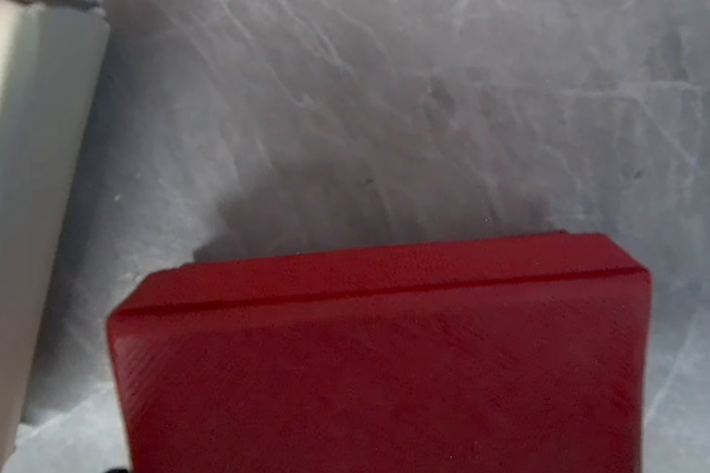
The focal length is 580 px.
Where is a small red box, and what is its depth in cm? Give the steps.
Location: (383, 410)
Edge pixels: (133, 466), (638, 466)
Span in the image = 638 - 133 = 505 px
True span ≈ 7.8 cm
Depth = focal length × true span / span in the image = 580 × 7.8 / 505 = 9.0 cm
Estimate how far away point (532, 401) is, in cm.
9.0
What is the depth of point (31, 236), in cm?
9.6
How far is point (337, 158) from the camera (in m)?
0.12
